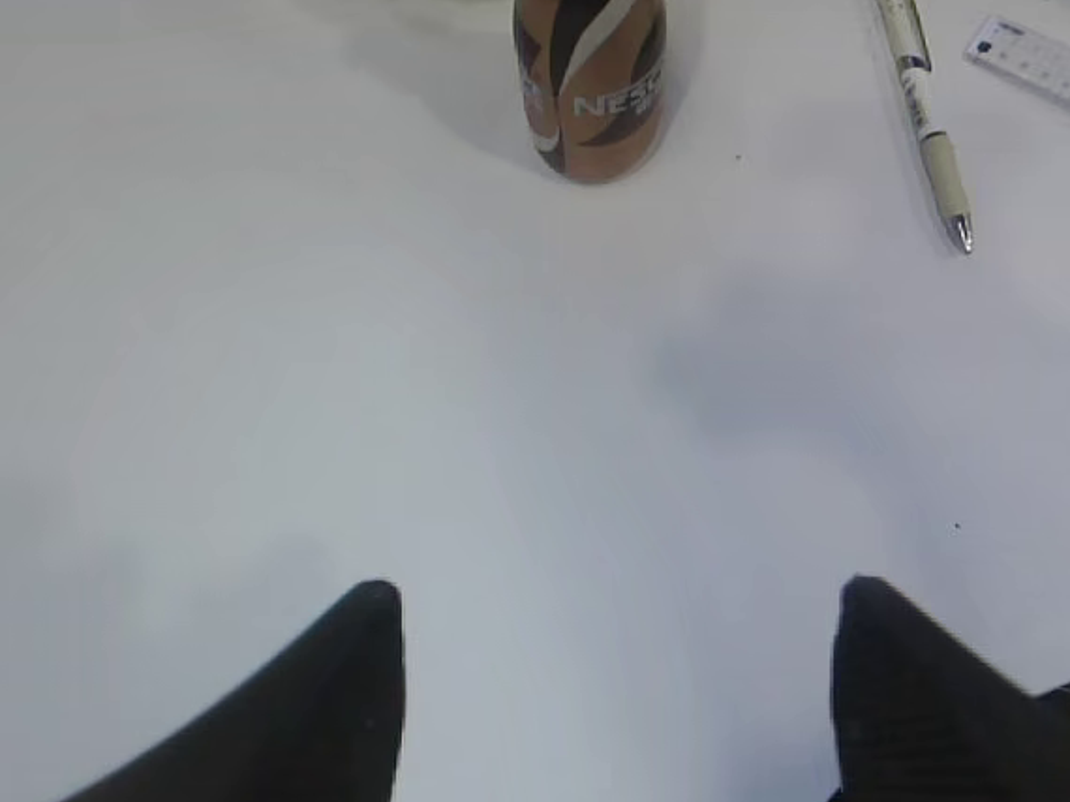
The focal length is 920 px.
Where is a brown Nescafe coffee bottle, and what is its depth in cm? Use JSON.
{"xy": [590, 36], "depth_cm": 30.9}
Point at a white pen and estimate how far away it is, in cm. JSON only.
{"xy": [903, 23], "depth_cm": 42.0}
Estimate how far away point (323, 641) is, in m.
0.099
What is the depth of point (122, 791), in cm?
7.3
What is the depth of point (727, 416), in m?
0.380
